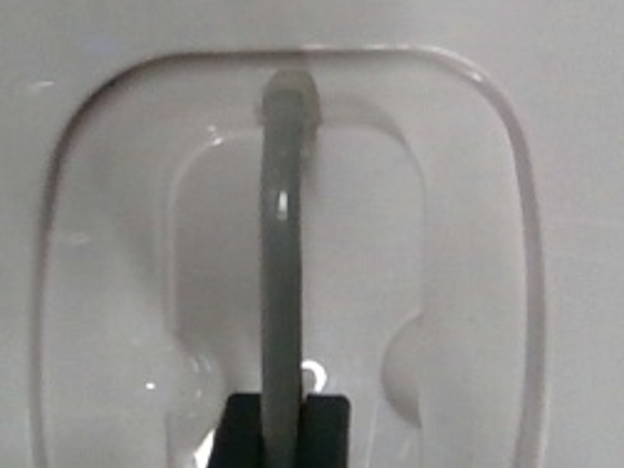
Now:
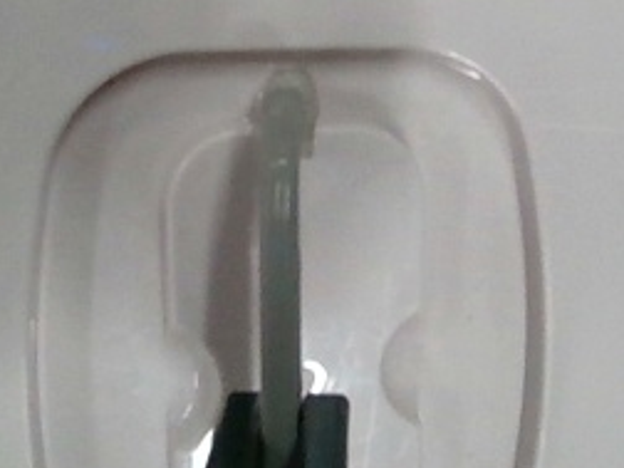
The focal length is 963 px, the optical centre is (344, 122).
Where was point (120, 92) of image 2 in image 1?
moved
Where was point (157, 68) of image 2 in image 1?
moved
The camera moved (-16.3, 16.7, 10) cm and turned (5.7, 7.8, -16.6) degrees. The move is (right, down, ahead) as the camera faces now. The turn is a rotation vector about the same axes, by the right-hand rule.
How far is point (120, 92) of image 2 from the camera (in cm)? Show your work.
Match in image 1: it moved, so can't triangulate
Depth ≈ 17.0 cm
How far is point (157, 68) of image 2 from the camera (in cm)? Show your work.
Match in image 1: it moved, so can't triangulate
Depth ≈ 17.0 cm
